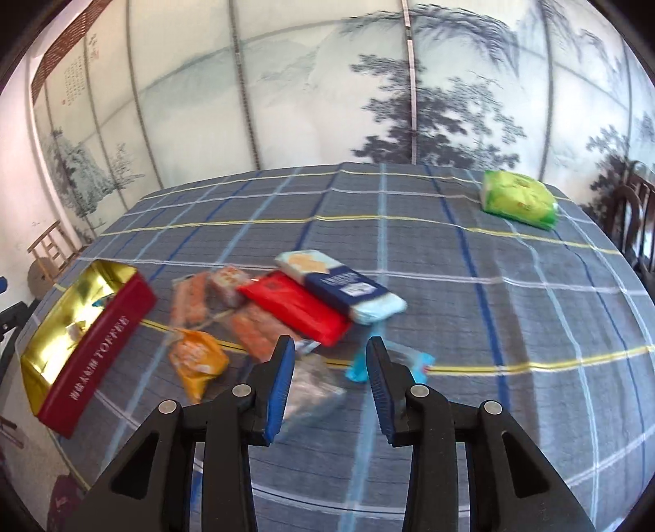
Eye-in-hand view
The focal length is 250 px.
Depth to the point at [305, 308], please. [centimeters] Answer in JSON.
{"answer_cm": 20.1}
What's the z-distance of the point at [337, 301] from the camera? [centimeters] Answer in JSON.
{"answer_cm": 19.7}
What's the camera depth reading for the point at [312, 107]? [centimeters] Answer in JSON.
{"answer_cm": 60.2}
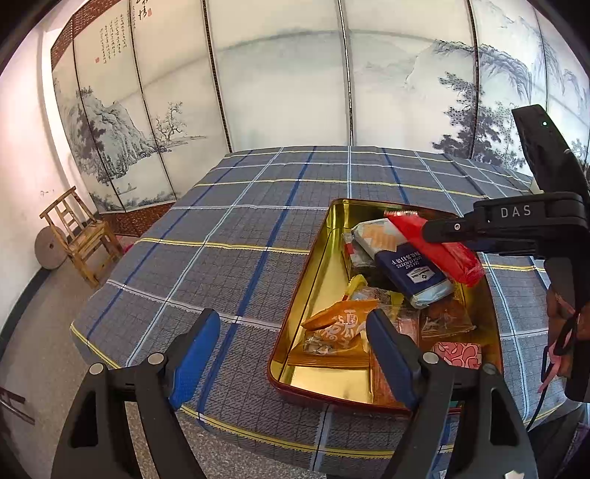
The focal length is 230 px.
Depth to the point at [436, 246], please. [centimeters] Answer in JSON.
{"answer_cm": 17.0}
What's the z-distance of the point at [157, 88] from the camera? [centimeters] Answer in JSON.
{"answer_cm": 77.2}
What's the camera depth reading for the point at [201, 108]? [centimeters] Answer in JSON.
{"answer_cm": 80.5}
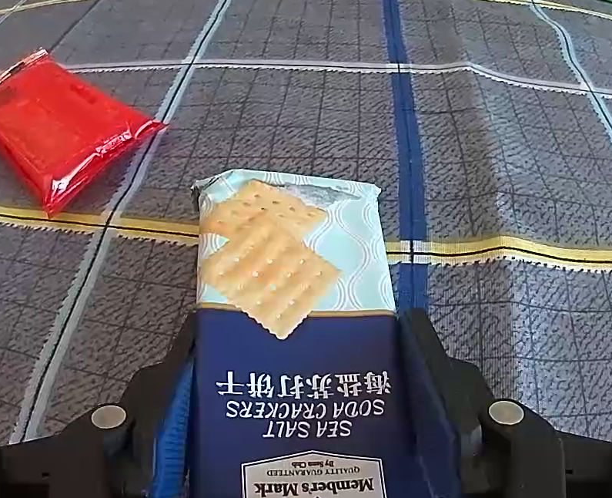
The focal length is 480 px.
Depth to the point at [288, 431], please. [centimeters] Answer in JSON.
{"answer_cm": 9.6}
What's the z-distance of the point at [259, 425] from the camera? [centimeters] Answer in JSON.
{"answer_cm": 9.6}
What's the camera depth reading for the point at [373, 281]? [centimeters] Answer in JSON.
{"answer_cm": 12.3}
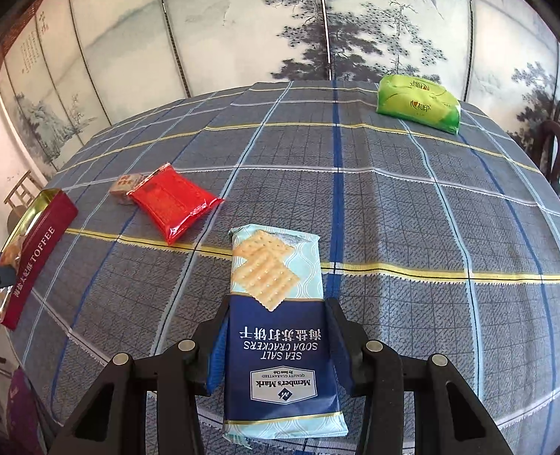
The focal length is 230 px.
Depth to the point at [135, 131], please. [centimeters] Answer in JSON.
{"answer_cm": 44.9}
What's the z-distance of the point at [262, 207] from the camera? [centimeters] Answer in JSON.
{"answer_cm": 19.0}
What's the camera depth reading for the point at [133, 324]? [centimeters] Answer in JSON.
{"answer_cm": 13.2}
